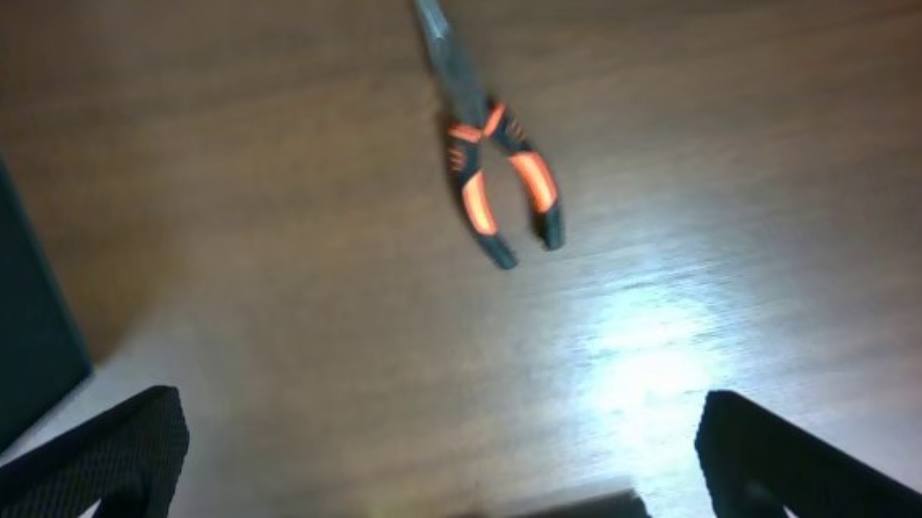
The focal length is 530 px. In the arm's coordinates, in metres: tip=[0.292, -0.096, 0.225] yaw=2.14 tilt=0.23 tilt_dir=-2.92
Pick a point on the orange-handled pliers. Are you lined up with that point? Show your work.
Orange-handled pliers: at (484, 118)
Spot straight below the gripper: (412, 199)
Error right in the picture ≈ 0.039 m
Error up in the picture ≈ 0.048 m
Picture right, in the arm's axes = (cos(yaw), sin(yaw)) = (cos(2.14), sin(2.14)) = (-0.539, 0.842)
Picture up, in the arm's axes = (-sin(yaw), cos(yaw)) = (-0.842, -0.539)
Move = error right × picture right + error up × picture up = 0.039 × (-0.539, 0.842) + 0.048 × (-0.842, -0.539) = (-0.061, 0.007) m
New position = tip + move = (0.292, -0.096) + (-0.061, 0.007) = (0.231, -0.089) m
Length of the move = √((-0.061)² + 0.007²) = 0.061 m
Lined up (within 0.02 m)? 0.061 ≥ 0.02, so no
